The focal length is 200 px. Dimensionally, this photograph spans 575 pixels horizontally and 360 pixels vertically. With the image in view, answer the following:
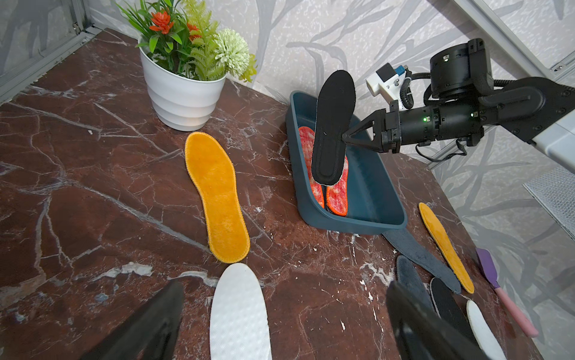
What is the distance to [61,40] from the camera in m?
0.42

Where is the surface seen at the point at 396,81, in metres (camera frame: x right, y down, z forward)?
(0.194, -0.161, 0.355)

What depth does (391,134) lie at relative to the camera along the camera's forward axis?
328 millimetres

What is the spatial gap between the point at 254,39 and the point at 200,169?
0.37m

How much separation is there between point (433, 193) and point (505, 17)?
1.584 ft

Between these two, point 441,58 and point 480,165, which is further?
point 480,165

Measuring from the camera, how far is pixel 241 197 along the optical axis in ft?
1.17

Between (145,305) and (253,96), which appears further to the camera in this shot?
(253,96)

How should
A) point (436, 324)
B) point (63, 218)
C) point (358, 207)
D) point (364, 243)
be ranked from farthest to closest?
1. point (358, 207)
2. point (364, 243)
3. point (63, 218)
4. point (436, 324)

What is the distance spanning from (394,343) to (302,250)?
0.20 metres

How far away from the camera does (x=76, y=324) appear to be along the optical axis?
196 millimetres

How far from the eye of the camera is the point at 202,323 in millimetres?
238

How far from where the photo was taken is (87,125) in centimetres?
30.6

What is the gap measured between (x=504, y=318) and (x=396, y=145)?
54.9 centimetres

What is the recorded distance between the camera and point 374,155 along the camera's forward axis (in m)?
0.53

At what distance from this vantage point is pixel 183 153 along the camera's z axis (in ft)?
1.17

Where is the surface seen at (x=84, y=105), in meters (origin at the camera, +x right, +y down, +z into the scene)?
(-0.322, -0.109, 0.321)

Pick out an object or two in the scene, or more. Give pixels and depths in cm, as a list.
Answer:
- white textured insole [238, 314]: 25.5 cm
- flat black foot-shaped insole [331, 124]: 38.0 cm
